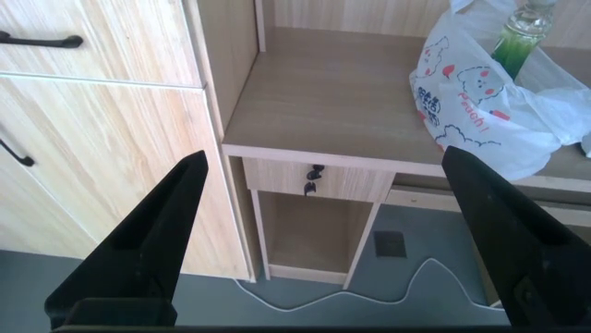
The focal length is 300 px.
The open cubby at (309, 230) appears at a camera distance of 42.7 inches.
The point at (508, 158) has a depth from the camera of 18.1 inches.
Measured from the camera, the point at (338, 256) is 40.5 inches away.
